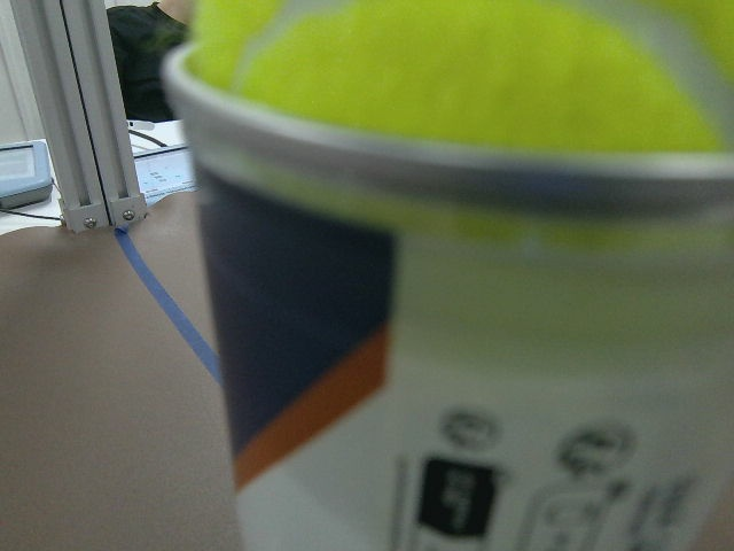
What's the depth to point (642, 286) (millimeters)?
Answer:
approx. 131 mm
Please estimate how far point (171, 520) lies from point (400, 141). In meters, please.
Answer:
approx. 0.204 m
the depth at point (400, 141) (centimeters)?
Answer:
approx. 13.5 cm
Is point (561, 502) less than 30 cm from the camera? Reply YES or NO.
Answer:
YES
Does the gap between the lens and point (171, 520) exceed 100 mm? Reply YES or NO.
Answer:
YES
